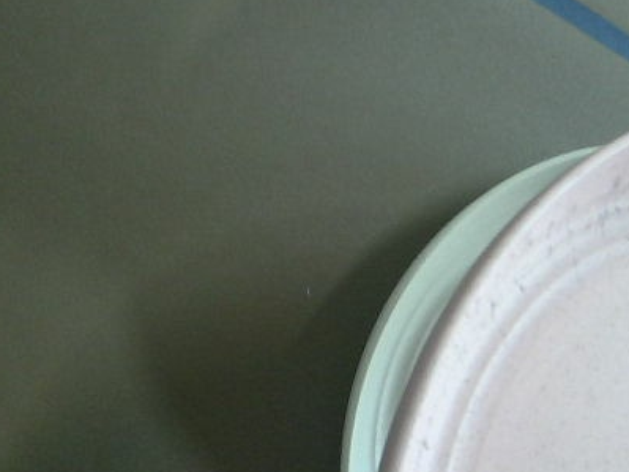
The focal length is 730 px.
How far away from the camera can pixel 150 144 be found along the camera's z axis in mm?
242

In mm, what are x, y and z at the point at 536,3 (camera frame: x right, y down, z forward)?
(87, -90, 285)

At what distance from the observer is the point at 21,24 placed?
0.23 m

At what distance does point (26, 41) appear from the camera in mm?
230

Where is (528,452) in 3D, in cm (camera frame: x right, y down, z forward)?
(5.6, 5.6, 19.1)

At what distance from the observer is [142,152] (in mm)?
241

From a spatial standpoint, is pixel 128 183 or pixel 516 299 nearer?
pixel 516 299

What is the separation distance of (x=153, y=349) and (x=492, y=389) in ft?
0.38

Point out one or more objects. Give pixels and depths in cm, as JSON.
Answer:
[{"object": "pink plate", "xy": [628, 392], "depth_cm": 20.3}]

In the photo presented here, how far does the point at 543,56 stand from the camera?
0.29 metres

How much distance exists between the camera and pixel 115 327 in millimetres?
241

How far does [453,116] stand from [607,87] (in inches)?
2.80

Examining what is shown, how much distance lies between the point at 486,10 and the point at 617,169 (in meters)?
0.12

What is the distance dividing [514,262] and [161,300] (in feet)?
0.39

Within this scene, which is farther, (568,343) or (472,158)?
(472,158)

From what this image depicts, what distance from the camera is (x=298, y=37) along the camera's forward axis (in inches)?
10.08

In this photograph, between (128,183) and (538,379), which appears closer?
(538,379)

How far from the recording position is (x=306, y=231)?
26.0cm
